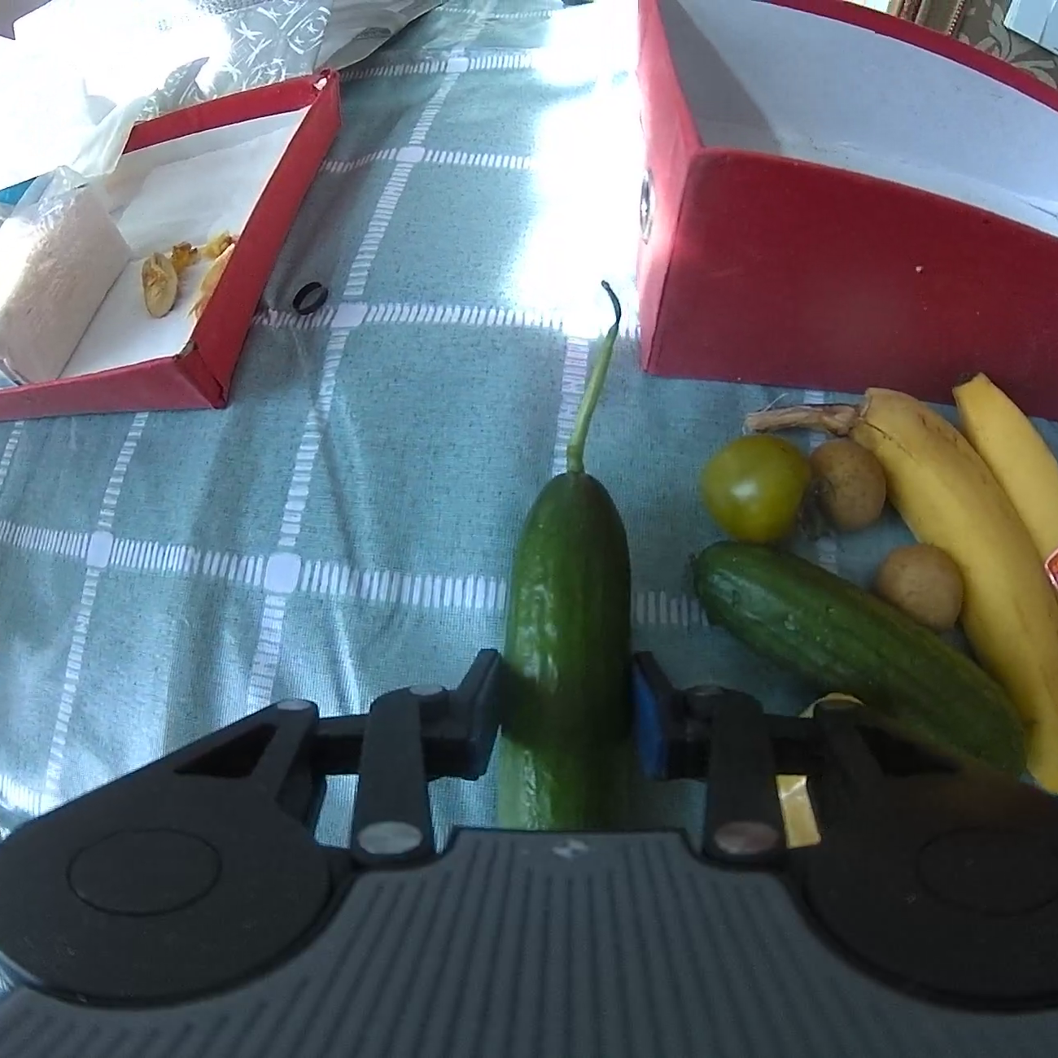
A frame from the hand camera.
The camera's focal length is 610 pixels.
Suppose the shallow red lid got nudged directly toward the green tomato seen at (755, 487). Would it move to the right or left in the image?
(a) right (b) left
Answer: (a)
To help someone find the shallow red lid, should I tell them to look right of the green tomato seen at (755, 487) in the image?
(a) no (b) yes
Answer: (a)
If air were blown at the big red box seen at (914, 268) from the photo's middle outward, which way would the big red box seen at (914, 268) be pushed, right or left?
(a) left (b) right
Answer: (b)
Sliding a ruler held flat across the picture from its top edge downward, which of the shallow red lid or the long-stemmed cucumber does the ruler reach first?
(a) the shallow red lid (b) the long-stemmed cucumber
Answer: (a)
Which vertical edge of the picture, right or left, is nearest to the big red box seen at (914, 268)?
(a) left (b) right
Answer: (b)
